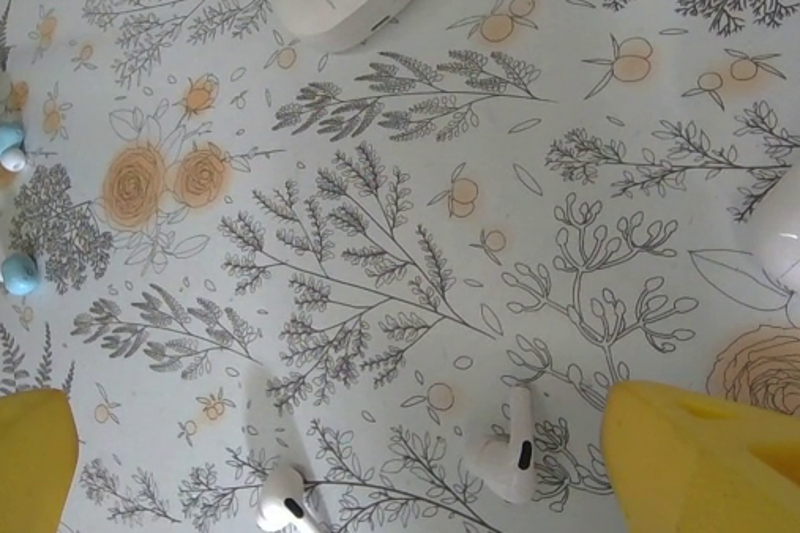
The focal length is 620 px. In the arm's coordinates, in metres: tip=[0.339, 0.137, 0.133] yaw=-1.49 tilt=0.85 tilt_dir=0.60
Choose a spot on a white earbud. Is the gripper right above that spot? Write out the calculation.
White earbud: at (500, 462)
Going straight down, the gripper lands at: (518, 382)
Gap right in the image ≈ -0.006 m
Gap up in the image ≈ -0.023 m
Image right, in the arm's axes = (cos(yaw), sin(yaw)) = (cos(-1.49), sin(-1.49)) = (0.081, -0.997)
Image up, in the arm's axes = (-sin(yaw), cos(yaw)) = (0.997, 0.081)
Move = gap right * image right + gap up * image up = -0.006 * (0.081, -0.997) + (-0.023) * (0.997, 0.081) = (-0.023, 0.004) m
Target = tip + move = (0.339, 0.137) + (-0.023, 0.004) = (0.316, 0.141) m
Length of the move = sqrt((-0.023)^2 + 0.004^2) = 0.023 m
Lined up (within 0.02 m)? 0.023 >= 0.02, so no
